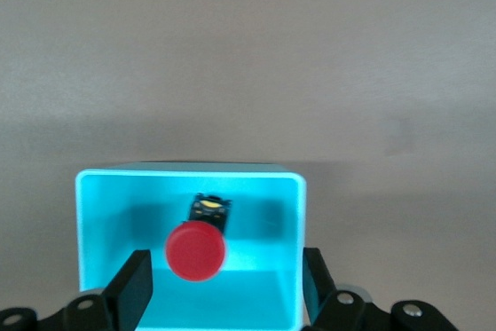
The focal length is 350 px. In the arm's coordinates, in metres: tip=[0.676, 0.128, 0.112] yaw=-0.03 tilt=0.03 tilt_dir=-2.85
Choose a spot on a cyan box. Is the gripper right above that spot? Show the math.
Cyan box: at (131, 204)
Where the gripper would land: (241, 194)
Error right in the picture: about -0.091 m
Error up in the picture: about -0.006 m
Picture right, in the arm's axes = (cos(yaw), sin(yaw)) = (cos(-0.03), sin(-0.03)) = (1.000, -0.030)
Picture up, in the arm's axes = (-sin(yaw), cos(yaw)) = (0.030, 1.000)
Move = error right * picture right + error up * picture up = -0.091 * (1.000, -0.030) + (-0.006) * (0.030, 1.000) = (-0.091, -0.003) m
Goal = tip + move = (0.676, 0.128) + (-0.091, -0.003) = (0.585, 0.125) m
Length of the move = sqrt((-0.091)^2 + (-0.003)^2) = 0.091 m
Lined up (within 0.02 m)? 0.091 >= 0.02, so no
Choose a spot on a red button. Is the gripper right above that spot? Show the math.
Red button: at (196, 244)
Where the gripper would land: (241, 194)
Error right in the picture: about -0.023 m
Error up in the picture: about -0.009 m
Picture right, in the arm's axes = (cos(yaw), sin(yaw)) = (cos(-0.03), sin(-0.03)) = (1.000, -0.030)
Picture up, in the arm's axes = (-sin(yaw), cos(yaw)) = (0.030, 1.000)
Move = error right * picture right + error up * picture up = -0.023 * (1.000, -0.030) + (-0.009) * (0.030, 1.000) = (-0.023, -0.008) m
Goal = tip + move = (0.676, 0.128) + (-0.023, -0.008) = (0.653, 0.120) m
Length of the move = sqrt((-0.023)^2 + (-0.008)^2) = 0.024 m
Lined up (within 0.02 m)? 0.024 >= 0.02, so no
